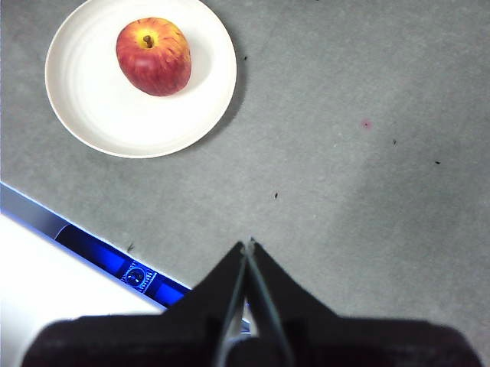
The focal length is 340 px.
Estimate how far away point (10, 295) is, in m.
0.343
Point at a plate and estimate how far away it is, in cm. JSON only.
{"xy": [123, 121], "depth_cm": 37.8}
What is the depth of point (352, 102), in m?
0.399
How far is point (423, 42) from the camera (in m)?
0.415
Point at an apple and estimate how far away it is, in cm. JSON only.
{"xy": [151, 47], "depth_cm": 32.3}
